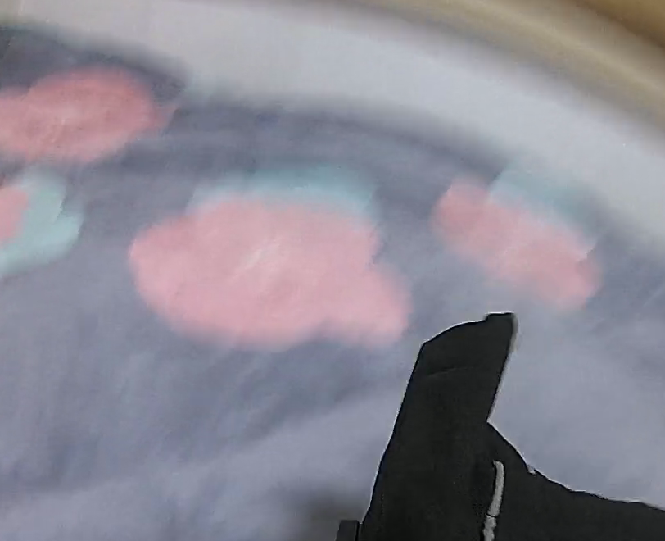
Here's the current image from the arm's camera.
Estimate depth: the point at column 69, row 433. Answer in mm. Number only.
Answer:
257
Say how far the point at column 276, row 130 is from the point at column 69, row 433. Answer in mm. Number only.
Answer:
476
Tell me the distance between the camera and the point at column 282, row 303. Answer in mm. Number only.
Answer:
386
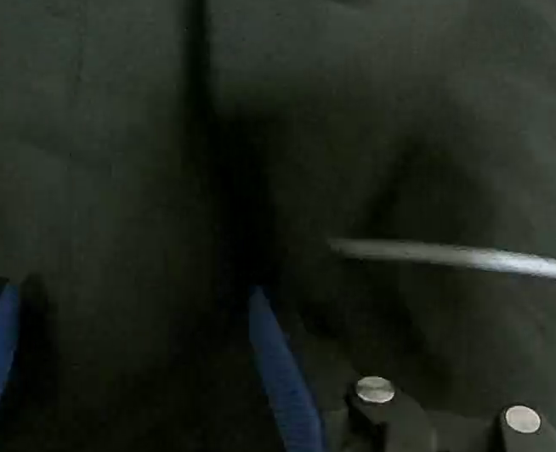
Estimate depth: the point at column 132, row 331. Answer in mm. Number only.
Answer:
114
Say how far the point at column 131, row 265 is from the point at column 48, row 358. Answer in mm. Number only.
Answer:
30
Tell me the distance between the camera and the point at column 88, row 344. Answer in mm. Number only.
Answer:
113
